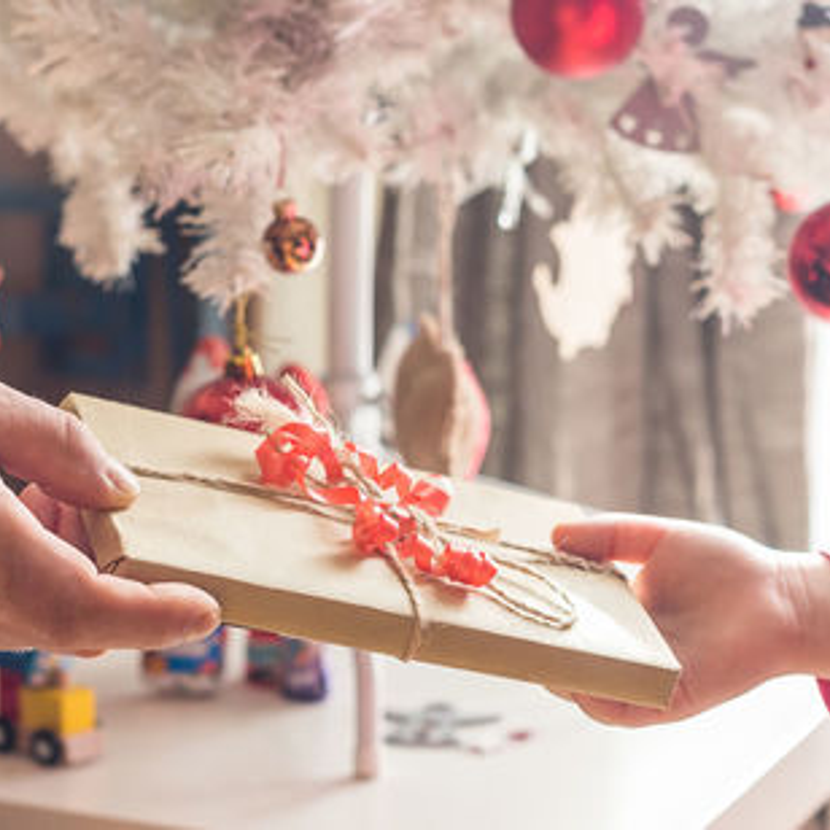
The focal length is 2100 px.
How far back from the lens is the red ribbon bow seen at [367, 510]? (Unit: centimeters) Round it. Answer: The depth is 85 cm.
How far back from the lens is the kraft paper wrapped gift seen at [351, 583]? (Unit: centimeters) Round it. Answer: The depth is 82 cm.
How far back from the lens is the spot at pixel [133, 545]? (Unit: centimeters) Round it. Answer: The depth is 79 cm.
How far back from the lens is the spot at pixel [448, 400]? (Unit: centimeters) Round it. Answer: The depth is 112 cm.
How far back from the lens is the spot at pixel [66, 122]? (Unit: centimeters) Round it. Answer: The depth is 112 cm.
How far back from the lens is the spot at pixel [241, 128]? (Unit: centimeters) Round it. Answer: The depth is 96 cm.
